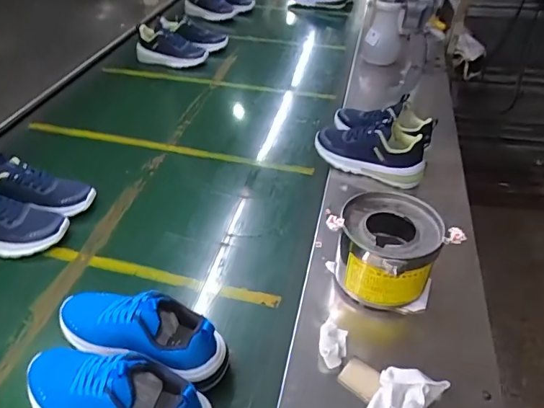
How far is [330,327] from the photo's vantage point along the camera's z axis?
59.7 cm

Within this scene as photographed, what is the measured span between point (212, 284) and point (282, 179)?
0.306 metres

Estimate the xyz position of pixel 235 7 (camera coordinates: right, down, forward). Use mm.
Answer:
(-132, -700, 1549)

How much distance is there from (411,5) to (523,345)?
1070 mm

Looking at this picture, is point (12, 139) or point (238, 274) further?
point (12, 139)

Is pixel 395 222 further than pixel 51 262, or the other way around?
pixel 51 262

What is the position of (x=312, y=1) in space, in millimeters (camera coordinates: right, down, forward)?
(148, -744, 1608)

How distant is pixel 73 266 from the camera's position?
0.712 m

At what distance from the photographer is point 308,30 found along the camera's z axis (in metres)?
1.698

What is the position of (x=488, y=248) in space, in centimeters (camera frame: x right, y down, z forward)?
(78.7, 16.1, 160.4)

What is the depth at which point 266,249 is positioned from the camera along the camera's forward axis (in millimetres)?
770

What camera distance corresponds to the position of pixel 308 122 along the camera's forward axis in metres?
1.074

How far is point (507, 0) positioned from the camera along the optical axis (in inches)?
52.76

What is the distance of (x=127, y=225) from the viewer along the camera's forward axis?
78.8 centimetres

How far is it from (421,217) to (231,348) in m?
0.329

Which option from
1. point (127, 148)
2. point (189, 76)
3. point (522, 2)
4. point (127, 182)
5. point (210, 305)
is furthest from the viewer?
point (522, 2)

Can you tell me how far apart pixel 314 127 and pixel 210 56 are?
0.495 m

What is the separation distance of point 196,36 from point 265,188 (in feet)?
2.141

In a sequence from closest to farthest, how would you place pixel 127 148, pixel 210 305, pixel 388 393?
pixel 388 393, pixel 210 305, pixel 127 148

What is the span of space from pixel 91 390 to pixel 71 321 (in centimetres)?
14.1

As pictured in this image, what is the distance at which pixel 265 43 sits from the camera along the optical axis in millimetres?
1399

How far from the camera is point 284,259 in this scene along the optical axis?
75.0 cm

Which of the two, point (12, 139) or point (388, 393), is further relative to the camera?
point (12, 139)
